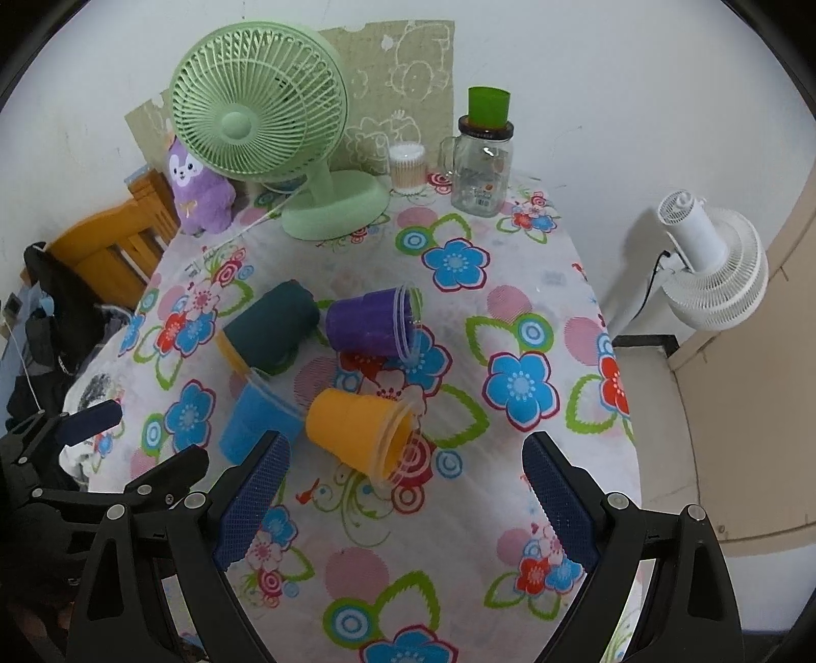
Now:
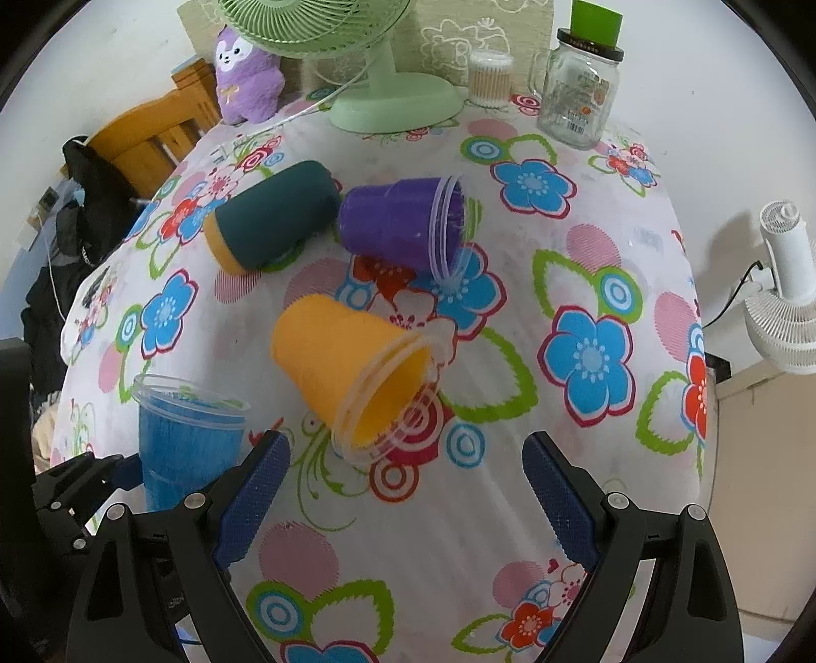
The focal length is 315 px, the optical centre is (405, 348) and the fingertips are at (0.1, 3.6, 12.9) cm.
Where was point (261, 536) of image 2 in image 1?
[323, 567]
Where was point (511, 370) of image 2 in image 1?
[466, 408]
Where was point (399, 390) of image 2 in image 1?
[398, 439]
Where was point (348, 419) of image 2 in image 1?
[377, 469]
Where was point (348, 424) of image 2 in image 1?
[378, 473]
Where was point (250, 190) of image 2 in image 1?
[248, 310]
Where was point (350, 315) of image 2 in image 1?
[357, 399]
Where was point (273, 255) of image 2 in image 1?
[275, 360]
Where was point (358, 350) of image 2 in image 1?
[372, 421]
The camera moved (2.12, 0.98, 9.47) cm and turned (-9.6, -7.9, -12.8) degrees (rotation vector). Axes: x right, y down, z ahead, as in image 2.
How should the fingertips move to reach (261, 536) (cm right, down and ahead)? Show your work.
Same point in image 1: (323, 567)
Lens distortion: large, but it has little effect on this depth
Corrected for the turn = (323, 567) rotated by (9.6, 7.9, 12.8) degrees = (338, 476)
Parallax in x = 338 - 261 = 77 px
Pixels from centre = 338 - 405 = -67 px
Depth = (focal length · move right - pixels from centre · move ahead) / parallax = (315 · 2.12 - (-67) · 9.47) / 77 = (667.8 - (-634.49)) / 77 = 1302.29 / 77 = 16.9 cm
Right of the camera ≈ -9.8 cm
Down from the camera ≈ 12.7 cm
From the fingertips = (right, down, depth) - fingertips = (-9.8, 12.7, 16.9) - (0.1, 3.6, 12.9) = (-9.9, 9.1, 4.0) cm
Is that point where the fingertips would close? no
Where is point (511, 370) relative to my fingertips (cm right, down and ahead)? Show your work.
Same point in image 1: (466, 408)
Lens distortion: too large to triangulate
Estimated depth ≈ 19.3 cm
Right of the camera ≈ 6.7 cm
Down from the camera ≈ 1.4 cm
From the fingertips = (right, down, depth) - fingertips = (6.7, 1.4, 19.3) - (0.1, 3.6, 12.9) = (6.6, -2.2, 6.4) cm
Is that point where the fingertips would close? no
